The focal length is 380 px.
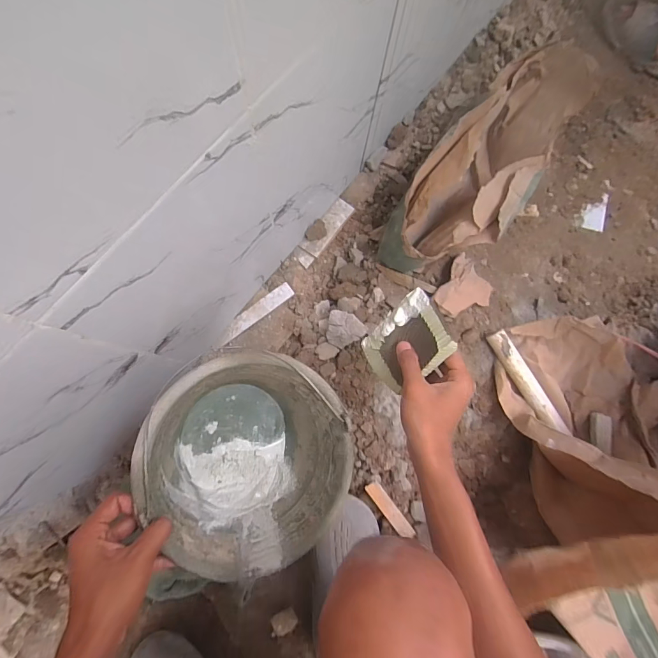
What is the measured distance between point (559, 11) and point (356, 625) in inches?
53.54

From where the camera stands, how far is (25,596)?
0.664 m

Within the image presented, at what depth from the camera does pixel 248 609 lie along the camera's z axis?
25.37 inches

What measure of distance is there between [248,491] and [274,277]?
38.9 cm

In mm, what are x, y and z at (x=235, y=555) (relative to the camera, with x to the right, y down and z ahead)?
(-113, 275, 456)

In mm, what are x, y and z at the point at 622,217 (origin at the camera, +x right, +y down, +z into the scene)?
(636, -241, 815)

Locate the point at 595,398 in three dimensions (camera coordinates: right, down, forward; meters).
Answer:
(0.490, 0.127, 0.693)

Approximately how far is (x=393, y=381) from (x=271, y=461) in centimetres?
25.5

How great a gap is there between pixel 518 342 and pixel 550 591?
38.3 centimetres

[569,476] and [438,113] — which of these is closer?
[569,476]

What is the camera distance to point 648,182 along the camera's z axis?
0.839m

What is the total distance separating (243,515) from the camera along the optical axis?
1.715 ft

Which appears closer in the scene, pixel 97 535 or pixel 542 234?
pixel 97 535

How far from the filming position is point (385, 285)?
2.440ft

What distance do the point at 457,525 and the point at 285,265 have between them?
53.9 centimetres

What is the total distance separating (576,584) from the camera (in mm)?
421

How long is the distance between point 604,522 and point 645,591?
17.4 centimetres

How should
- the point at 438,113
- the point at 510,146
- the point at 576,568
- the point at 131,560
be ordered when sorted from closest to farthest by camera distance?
the point at 131,560 → the point at 576,568 → the point at 510,146 → the point at 438,113

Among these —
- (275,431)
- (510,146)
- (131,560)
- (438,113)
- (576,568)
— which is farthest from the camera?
(438,113)

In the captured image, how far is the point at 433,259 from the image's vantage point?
635mm

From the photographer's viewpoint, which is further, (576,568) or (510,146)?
(510,146)

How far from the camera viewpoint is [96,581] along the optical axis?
33.8 cm

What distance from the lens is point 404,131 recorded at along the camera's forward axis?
78.9cm
